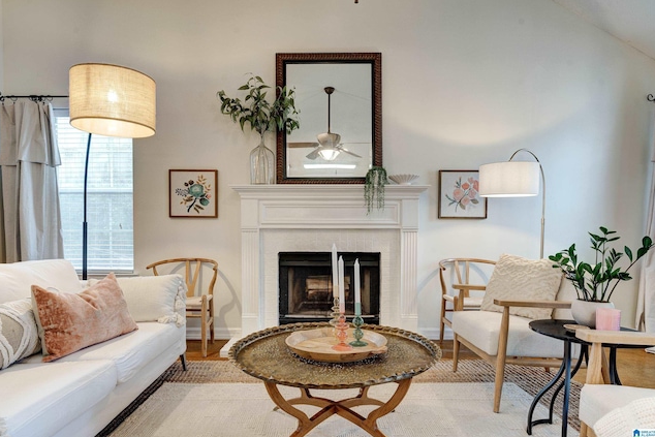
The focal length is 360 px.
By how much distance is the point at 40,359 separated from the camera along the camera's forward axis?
1.67m

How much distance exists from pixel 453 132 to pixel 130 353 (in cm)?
313

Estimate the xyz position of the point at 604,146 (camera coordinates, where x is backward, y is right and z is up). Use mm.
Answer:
(-3433, 2651, 690)

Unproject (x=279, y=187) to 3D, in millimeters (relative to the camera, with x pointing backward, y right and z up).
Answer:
(-3285, -437, 282)

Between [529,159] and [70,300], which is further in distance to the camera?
[529,159]

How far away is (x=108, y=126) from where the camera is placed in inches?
96.5

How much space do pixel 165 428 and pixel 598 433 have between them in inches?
74.6

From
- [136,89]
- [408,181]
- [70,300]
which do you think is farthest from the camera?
[408,181]

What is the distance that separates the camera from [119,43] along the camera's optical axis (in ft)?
11.4

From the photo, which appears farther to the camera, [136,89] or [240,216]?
[240,216]

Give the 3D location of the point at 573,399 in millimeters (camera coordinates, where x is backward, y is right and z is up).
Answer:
(-2210, 1516, -1112)

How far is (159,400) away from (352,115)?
273 cm

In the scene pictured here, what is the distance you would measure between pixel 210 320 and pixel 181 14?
9.48 ft

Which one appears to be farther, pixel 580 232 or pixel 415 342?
pixel 580 232

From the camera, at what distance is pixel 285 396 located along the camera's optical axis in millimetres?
2217

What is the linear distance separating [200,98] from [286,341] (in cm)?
269

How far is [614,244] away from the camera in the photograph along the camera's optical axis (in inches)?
135

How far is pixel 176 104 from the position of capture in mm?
3479

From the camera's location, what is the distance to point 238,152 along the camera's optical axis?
3.48 metres

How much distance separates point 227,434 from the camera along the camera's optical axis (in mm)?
1825

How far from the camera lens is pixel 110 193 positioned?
354cm

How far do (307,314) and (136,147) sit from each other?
2.30 metres

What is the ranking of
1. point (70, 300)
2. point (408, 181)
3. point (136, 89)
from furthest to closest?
point (408, 181), point (136, 89), point (70, 300)
